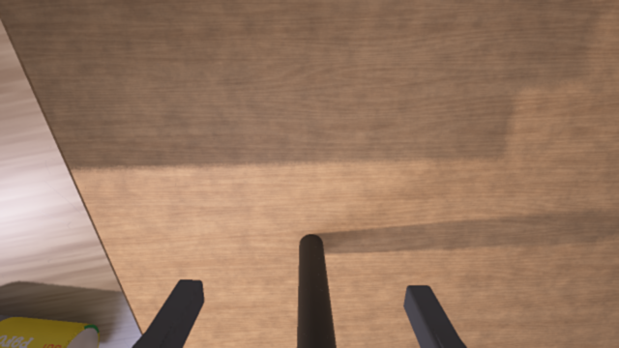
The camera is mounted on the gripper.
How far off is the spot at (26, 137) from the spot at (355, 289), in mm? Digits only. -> 1147
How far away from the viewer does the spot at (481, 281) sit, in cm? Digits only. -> 112.1
